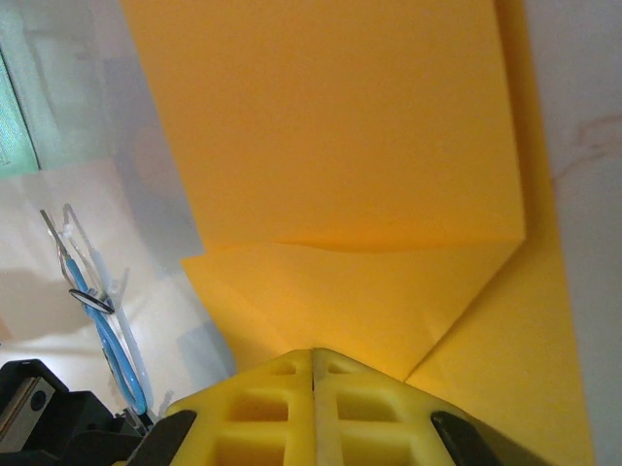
i need the depth for pixel <322, 372>
Measure in inches.
Depth: 3.1 in.

i need the depth for pixel <461, 91>
Measure in inches.
Depth: 1.8 in.

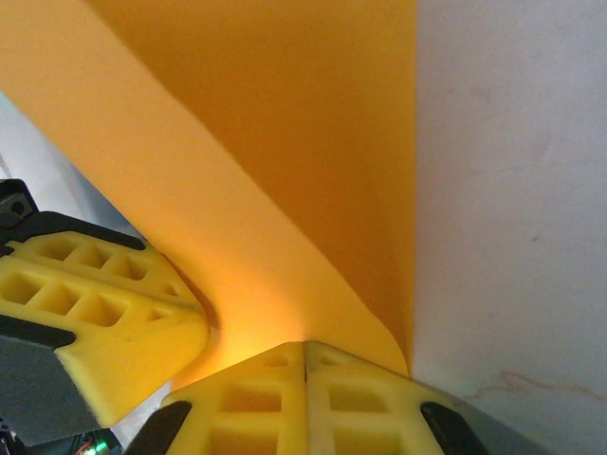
i need the depth for pixel <20, 279>
Measure in inches.
Depth: 4.3 in.

i need the depth for pixel <394, 215>
Measure in inches.
Depth: 2.4 in.

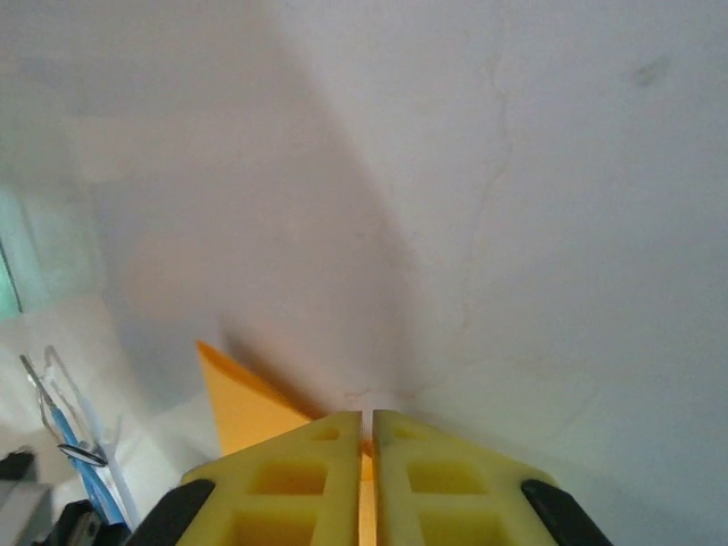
i need the depth for pixel <365, 58>
Measure in inches.
Depth: 3.0 in.

i need the depth for pixel <543, 411>
Measure in inches.
Depth: 2.8 in.

